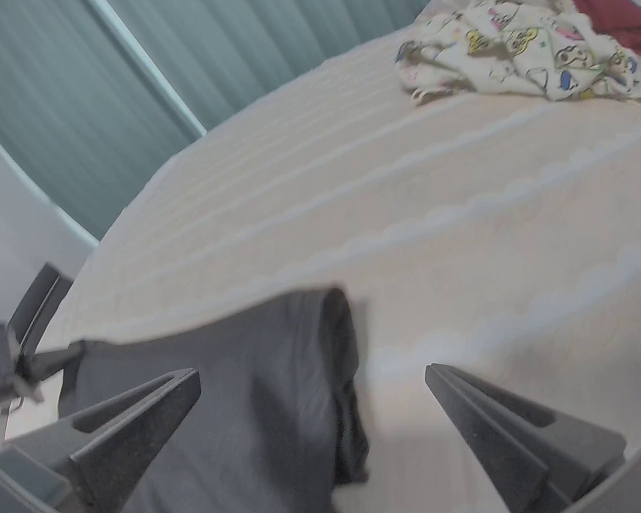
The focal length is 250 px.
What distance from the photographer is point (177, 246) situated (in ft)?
1.050

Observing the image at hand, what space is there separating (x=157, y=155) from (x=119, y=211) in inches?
27.20

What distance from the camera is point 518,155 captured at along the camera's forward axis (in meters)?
0.148

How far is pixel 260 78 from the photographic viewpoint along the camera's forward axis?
3.838 feet

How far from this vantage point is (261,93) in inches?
48.41

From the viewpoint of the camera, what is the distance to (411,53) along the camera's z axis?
0.247 meters

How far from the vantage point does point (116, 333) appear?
0.838 feet

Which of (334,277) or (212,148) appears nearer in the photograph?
(334,277)

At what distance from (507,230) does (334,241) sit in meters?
0.113

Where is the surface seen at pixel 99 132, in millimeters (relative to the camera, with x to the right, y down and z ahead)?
(-1472, -821, 1189)

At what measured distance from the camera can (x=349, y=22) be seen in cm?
99.5

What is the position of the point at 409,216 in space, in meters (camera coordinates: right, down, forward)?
(0.060, -0.027, 0.164)

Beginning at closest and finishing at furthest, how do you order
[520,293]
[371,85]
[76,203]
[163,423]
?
1. [163,423]
2. [520,293]
3. [371,85]
4. [76,203]

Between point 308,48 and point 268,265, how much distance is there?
141.2cm

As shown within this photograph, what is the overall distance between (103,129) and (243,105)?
993 millimetres

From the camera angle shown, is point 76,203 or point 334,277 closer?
point 334,277

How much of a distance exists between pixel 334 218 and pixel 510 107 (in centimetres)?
20.2

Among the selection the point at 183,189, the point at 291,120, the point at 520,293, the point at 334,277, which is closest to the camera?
the point at 520,293

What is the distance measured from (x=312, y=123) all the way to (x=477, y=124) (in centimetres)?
26.9

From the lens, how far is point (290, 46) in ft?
3.481

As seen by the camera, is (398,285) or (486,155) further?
(486,155)

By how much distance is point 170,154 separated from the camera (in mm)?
1407

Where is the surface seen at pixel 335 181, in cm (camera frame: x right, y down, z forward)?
(1.5, -7.1, 23.3)
